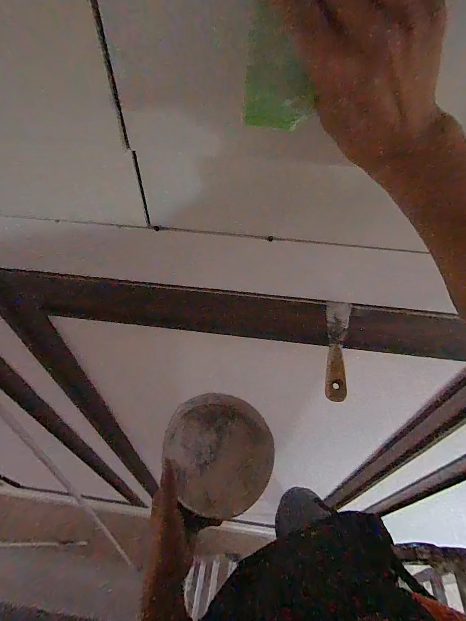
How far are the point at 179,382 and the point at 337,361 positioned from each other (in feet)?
1.19

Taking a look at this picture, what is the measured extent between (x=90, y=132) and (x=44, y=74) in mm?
65

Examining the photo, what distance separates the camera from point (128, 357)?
0.59 m

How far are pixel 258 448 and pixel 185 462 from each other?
119 mm

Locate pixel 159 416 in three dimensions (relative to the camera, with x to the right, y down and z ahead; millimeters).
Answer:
(-154, 223, 620)

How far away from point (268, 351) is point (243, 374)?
77 mm

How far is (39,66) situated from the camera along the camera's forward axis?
291 millimetres

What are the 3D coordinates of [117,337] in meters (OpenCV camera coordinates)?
(-0.224, 0.052, 0.574)

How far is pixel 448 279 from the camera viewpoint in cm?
26.6

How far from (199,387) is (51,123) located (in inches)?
20.43

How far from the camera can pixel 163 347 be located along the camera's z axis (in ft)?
2.09

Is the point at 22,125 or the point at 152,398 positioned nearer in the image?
the point at 22,125

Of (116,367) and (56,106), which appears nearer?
(56,106)

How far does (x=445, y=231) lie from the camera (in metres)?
0.25

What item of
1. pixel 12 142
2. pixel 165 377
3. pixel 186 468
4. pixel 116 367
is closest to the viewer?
pixel 12 142

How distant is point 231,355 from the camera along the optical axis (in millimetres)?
678

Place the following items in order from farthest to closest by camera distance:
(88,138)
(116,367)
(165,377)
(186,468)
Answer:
(165,377) > (116,367) > (186,468) > (88,138)

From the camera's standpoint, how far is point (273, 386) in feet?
2.19

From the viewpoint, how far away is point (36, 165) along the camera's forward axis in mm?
329

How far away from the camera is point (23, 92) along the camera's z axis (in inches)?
11.51

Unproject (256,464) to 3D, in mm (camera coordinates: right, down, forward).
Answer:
(38, 245, 472)

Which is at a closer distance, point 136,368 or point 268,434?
point 268,434

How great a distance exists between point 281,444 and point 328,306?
1.156ft
